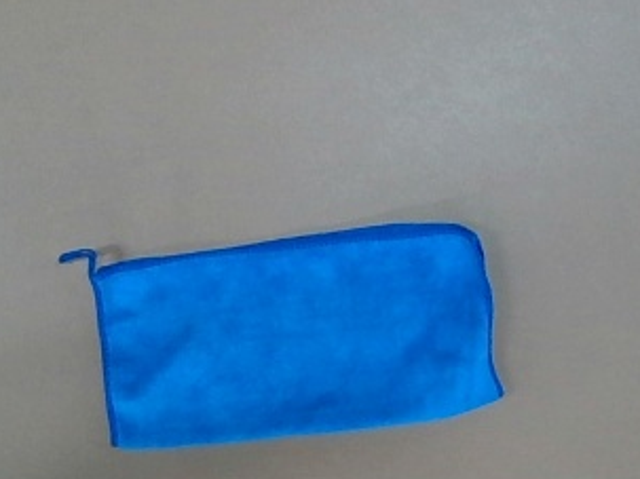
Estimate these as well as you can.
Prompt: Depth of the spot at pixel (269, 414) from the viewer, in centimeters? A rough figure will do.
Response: Around 62 cm.

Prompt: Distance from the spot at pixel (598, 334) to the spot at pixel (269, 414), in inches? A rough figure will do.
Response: It comes to 10 in.

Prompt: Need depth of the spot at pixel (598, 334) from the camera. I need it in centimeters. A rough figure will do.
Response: It's about 60 cm away.

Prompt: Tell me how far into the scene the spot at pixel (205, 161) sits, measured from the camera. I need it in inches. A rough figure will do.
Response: Roughly 24 in.

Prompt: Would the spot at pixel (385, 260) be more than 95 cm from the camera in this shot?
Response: nope

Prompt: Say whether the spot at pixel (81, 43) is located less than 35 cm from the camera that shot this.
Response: nope

